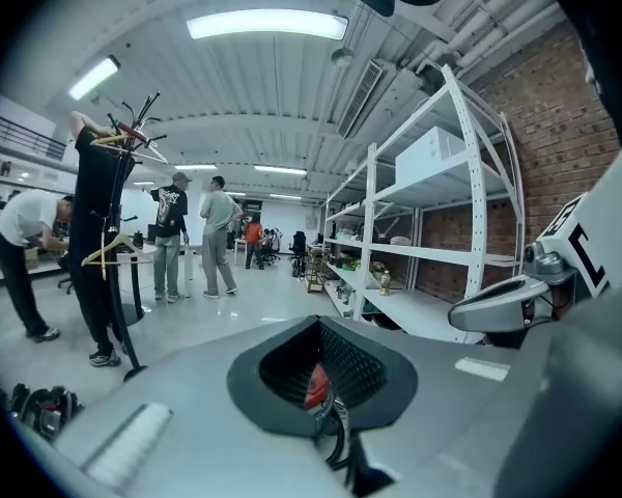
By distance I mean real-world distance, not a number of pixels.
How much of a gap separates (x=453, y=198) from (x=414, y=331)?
1.009 meters

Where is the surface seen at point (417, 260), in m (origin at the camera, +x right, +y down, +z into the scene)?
(1.086, 0.133, 1.415)

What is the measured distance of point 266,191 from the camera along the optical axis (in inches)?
201.99

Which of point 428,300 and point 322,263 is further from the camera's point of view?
point 322,263

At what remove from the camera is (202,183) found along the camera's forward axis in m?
4.622

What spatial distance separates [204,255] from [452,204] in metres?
2.895

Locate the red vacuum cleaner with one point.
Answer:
[314,386]

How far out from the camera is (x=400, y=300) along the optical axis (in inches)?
43.71

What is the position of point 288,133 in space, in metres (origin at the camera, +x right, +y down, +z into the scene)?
(-0.434, -2.154, 2.494)

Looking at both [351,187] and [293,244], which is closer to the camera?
[351,187]

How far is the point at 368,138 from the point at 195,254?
241.45 inches

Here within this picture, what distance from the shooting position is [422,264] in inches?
54.56

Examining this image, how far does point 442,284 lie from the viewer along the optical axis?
3.708 ft

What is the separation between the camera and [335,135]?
210.1cm

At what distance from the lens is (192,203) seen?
4.498 m

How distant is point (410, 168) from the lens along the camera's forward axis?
0.842m

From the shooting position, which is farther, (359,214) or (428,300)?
(359,214)

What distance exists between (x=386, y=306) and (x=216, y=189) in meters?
2.552
